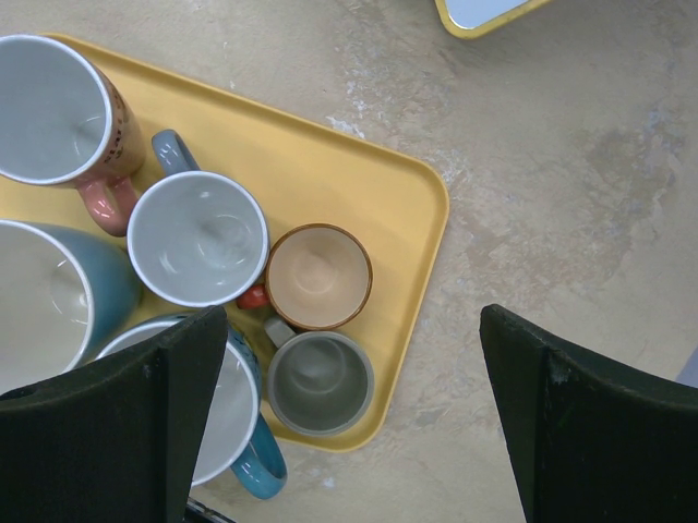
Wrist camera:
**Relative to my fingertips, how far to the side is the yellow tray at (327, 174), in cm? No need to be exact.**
Roughly 2 cm left for the yellow tray at (327, 174).

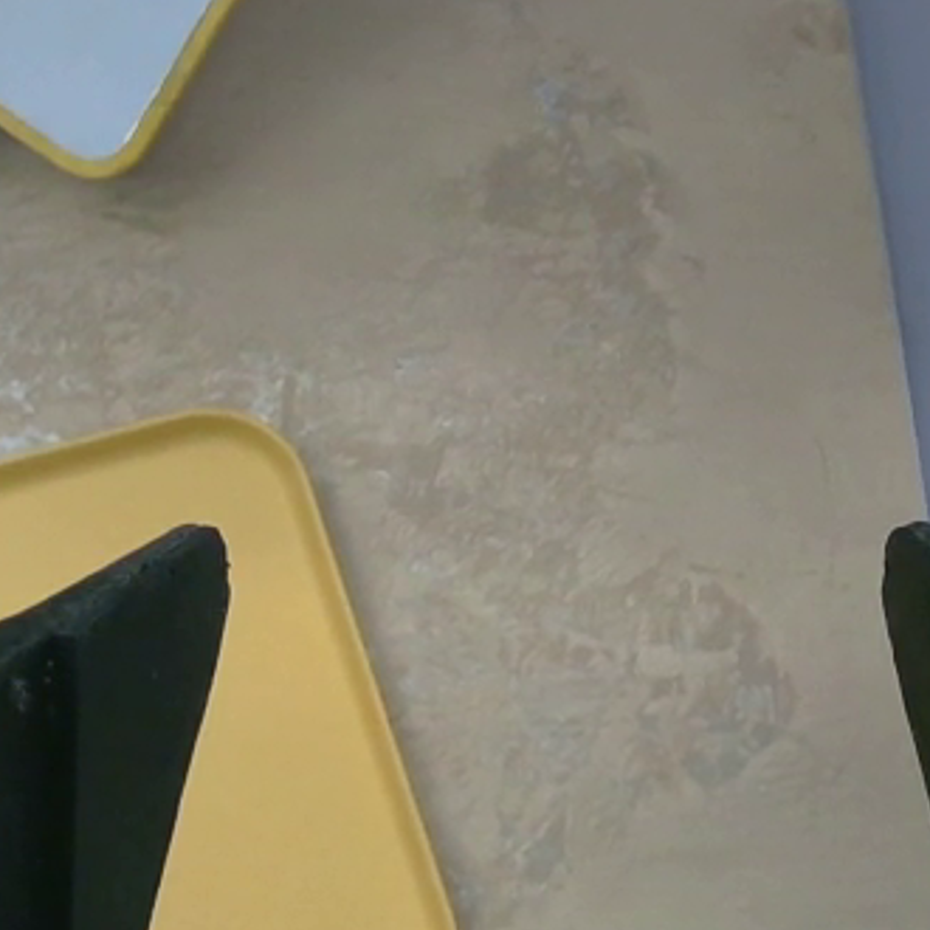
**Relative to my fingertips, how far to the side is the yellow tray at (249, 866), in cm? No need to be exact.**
Roughly 10 cm left for the yellow tray at (249, 866).

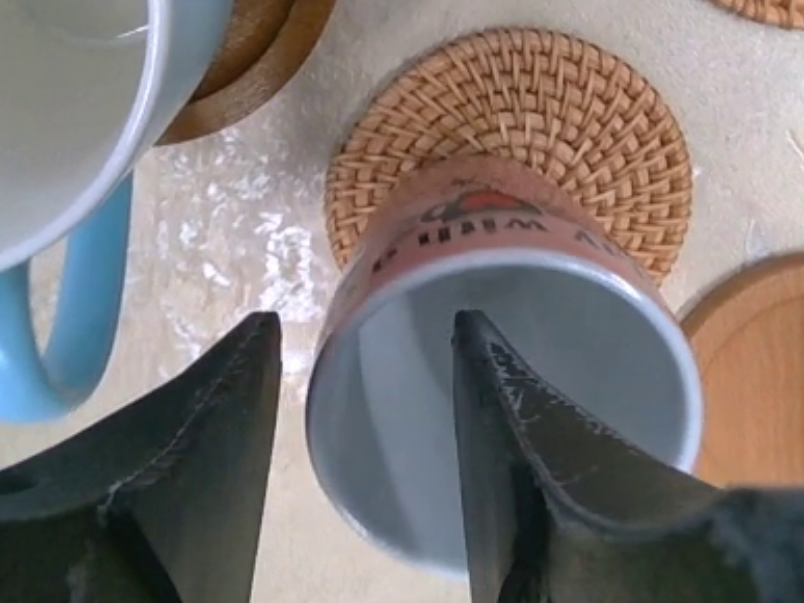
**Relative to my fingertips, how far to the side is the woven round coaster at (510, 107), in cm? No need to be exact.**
Roughly 3 cm right for the woven round coaster at (510, 107).

